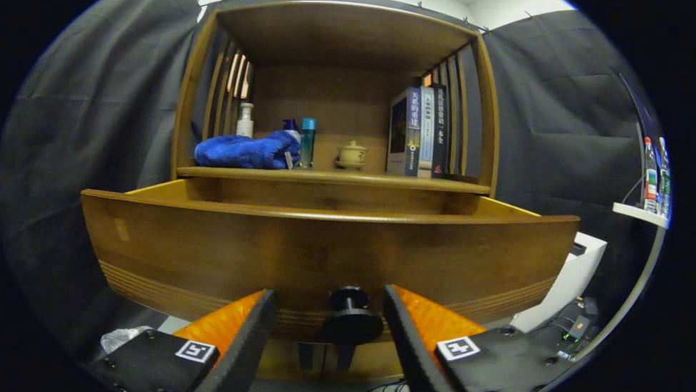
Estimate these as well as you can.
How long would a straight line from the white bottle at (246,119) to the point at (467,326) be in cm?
63.2 cm
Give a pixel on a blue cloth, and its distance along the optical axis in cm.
(247,150), 34.7 cm
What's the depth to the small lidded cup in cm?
59.9 cm
